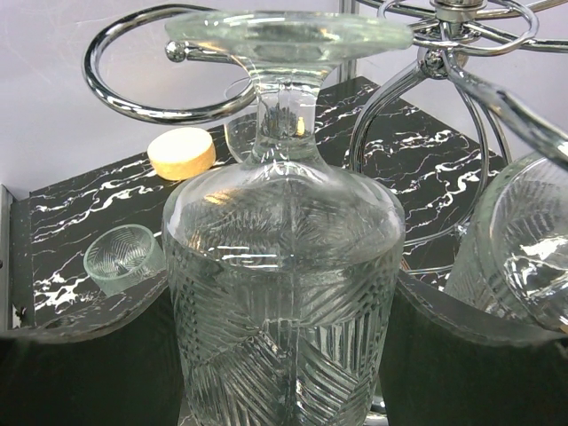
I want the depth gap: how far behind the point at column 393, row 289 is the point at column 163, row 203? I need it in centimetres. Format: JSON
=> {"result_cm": 44.2}
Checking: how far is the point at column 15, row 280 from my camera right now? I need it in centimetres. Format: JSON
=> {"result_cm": 47.4}
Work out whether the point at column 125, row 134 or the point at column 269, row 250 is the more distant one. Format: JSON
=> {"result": "point at column 125, row 134"}
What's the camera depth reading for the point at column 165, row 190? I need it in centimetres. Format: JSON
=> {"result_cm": 56.6}
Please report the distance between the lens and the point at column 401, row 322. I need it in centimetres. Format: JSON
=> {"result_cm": 9.6}
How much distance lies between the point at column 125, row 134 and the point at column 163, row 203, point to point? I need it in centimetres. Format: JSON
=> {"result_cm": 20.9}
